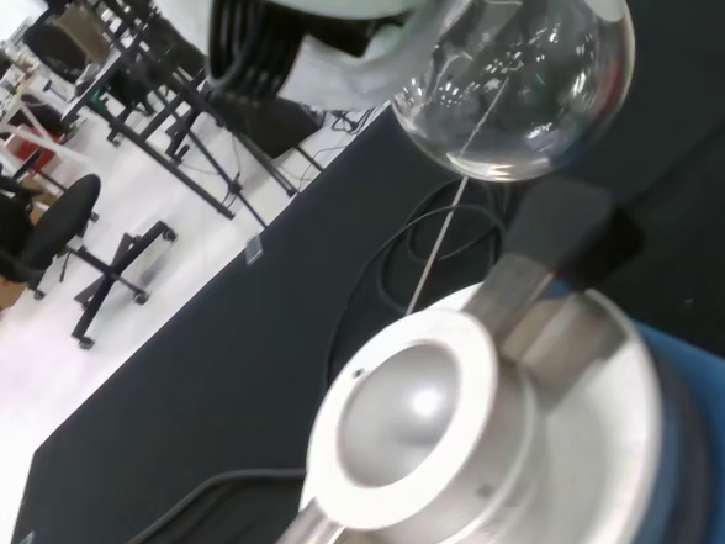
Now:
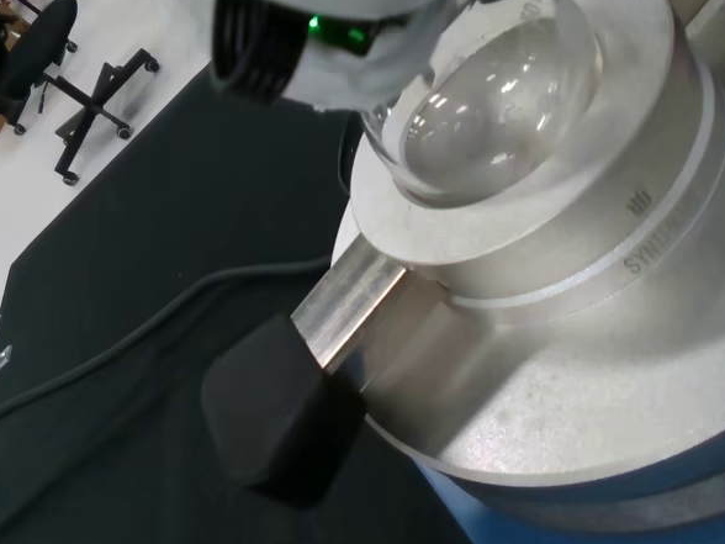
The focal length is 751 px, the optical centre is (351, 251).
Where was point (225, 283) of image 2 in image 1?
[227, 480]
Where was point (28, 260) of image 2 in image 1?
[52, 448]
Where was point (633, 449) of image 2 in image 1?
out of view
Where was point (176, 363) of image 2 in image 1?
out of view
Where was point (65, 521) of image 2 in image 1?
out of view
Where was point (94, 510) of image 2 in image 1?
out of view
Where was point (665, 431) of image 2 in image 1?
out of view
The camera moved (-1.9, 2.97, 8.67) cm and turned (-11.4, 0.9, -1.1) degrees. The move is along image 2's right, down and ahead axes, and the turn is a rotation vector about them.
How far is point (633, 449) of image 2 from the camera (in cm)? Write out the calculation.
Match in image 1: out of view, so can't triangulate
Depth by eye ≈ 13.5 cm
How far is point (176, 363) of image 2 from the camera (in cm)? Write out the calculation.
Match in image 1: out of view, so can't triangulate
Depth by eye ≈ 42.6 cm
